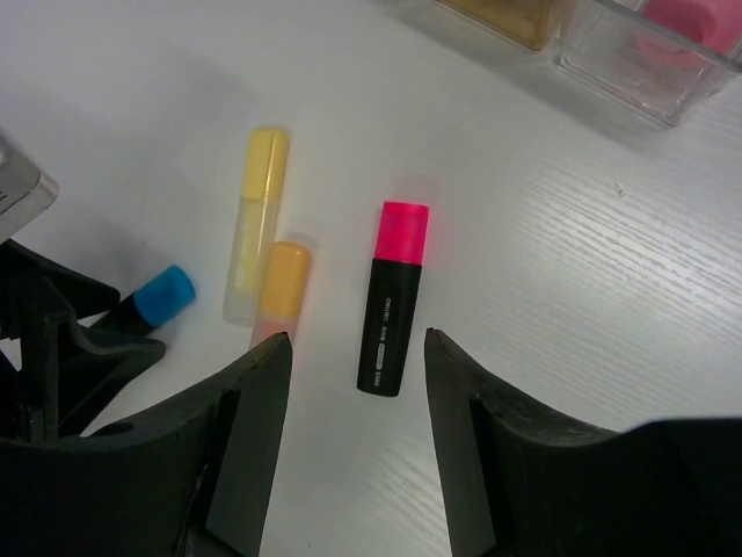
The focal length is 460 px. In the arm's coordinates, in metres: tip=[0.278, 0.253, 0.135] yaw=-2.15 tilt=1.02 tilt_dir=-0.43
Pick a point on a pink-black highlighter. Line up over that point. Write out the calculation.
Pink-black highlighter: at (392, 304)
Where the gripper would land: (409, 341)
Offset right in the picture ≈ -0.008 m
Offset up in the picture ≈ 0.020 m
Picture right, in the arm's axes = (cos(yaw), sin(yaw)) = (cos(-2.15), sin(-2.15)) = (-0.547, -0.837)
Picture up, in the arm's axes = (-sin(yaw), cos(yaw)) = (0.837, -0.547)
Move = offset right × picture right + offset up × picture up = -0.008 × (-0.547, -0.837) + 0.020 × (0.837, -0.547) = (0.021, -0.004) m
New position = tip + move = (0.278, 0.253) + (0.021, -0.004) = (0.299, 0.249) m
Distance to move = √(0.021² + (-0.004)²) = 0.021 m
Lined up to begin with (within 0.02 m)? 0.021 ≥ 0.02, so no
